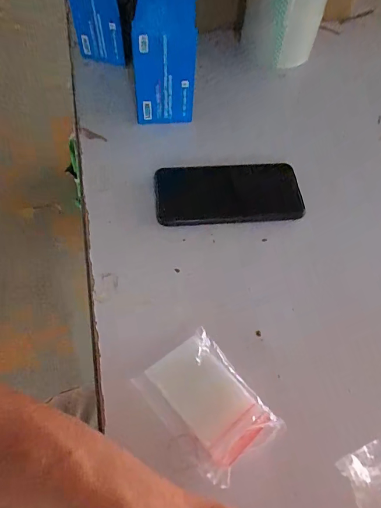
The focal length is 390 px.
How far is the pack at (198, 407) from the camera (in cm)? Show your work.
Opposite edges: (133, 378), (227, 487)
Actual span ≈ 11.5 cm
Span in pixels = √((227 - 133)² + (487 - 378)²) = 144 px
Depth = focal length × actual span / span in pixels = 390 × 11.5 / 144 = 31.1 cm
